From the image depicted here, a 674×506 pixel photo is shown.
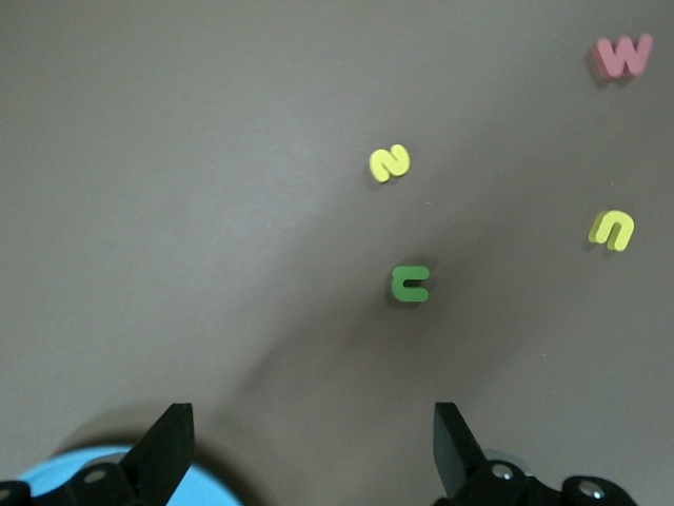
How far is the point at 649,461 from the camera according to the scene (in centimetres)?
29.0

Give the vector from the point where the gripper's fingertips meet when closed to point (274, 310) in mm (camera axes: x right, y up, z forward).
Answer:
(-33, 28, 106)

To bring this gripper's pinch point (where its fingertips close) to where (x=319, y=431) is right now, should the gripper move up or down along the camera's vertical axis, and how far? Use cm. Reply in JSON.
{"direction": "down", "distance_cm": 5.7}

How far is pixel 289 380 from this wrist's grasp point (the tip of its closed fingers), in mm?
115

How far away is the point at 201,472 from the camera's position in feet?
0.846

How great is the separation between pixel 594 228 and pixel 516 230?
0.053 m

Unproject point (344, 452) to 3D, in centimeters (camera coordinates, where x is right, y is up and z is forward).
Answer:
(0.3, -13.4, 28.1)

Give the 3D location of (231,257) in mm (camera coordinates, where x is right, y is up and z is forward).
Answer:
(-71, 0, 266)

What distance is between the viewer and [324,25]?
0.839 feet

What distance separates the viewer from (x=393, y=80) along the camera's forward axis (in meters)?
0.260

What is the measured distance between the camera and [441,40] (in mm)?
260

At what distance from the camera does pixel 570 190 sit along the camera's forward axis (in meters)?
0.271

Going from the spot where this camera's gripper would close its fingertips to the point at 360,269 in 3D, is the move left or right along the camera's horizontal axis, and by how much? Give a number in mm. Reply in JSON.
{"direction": "right", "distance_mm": 24}

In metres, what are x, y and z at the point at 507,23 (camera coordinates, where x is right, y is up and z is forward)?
(0.108, 0.151, 0.261)

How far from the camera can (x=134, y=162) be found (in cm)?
25.8

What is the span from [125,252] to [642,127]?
0.351m

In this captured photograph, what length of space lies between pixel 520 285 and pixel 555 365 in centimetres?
6.3

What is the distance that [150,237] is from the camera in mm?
263

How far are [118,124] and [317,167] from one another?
0.128 metres

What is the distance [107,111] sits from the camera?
25.5 centimetres

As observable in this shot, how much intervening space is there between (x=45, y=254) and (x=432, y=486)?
304 mm

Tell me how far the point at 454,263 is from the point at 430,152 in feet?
0.244
